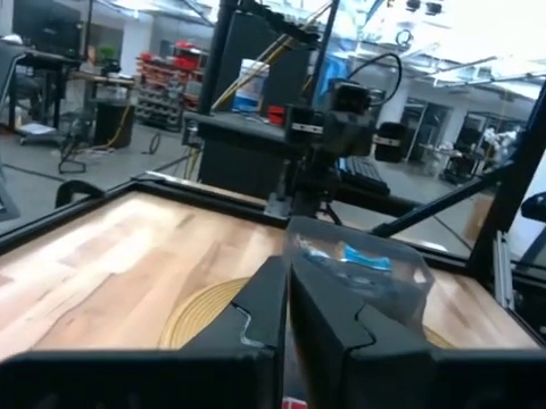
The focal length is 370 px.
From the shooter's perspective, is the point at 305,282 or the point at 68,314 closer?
the point at 305,282

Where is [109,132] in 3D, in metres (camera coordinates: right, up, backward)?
(-1.572, 0.694, -3.453)

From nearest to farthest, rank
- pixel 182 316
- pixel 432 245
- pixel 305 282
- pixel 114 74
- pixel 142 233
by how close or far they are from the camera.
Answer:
pixel 305 282 < pixel 182 316 < pixel 142 233 < pixel 432 245 < pixel 114 74

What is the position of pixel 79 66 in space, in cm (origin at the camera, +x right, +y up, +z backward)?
(-199.1, 141.6, -365.7)

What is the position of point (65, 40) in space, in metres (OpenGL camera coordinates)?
(-2.113, 1.670, -3.614)

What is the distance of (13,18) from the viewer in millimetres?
3352

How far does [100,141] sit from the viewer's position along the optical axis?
3410 millimetres

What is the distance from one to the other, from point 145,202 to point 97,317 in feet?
0.823

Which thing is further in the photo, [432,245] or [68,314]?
[432,245]

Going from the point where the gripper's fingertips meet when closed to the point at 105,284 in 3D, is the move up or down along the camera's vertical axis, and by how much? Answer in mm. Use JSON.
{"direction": "down", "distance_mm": 58}

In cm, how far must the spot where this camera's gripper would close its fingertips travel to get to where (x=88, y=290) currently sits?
29.6

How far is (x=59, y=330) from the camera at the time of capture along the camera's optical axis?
285 millimetres

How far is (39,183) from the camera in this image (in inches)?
88.38

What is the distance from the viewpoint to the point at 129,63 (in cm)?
386.7

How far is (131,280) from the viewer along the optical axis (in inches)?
14.47

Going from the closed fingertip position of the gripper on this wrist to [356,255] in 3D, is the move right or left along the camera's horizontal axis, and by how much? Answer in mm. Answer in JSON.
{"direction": "right", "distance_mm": 92}

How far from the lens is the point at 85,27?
145.12 inches

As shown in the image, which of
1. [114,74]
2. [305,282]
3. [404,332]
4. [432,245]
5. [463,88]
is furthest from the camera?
[114,74]

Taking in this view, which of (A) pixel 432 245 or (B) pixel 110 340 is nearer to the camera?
(B) pixel 110 340

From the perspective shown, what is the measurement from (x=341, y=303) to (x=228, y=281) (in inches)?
13.53

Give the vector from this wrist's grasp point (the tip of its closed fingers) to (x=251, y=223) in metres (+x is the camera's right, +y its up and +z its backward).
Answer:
(-0.038, -0.009, -0.455)

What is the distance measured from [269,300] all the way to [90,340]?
27.0 centimetres

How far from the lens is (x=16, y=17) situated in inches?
132.51

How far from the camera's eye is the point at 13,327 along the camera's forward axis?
0.276 m

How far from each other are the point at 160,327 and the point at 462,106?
3.381 metres

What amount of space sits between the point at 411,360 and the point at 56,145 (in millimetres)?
3602

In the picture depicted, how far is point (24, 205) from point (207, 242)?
1990 mm
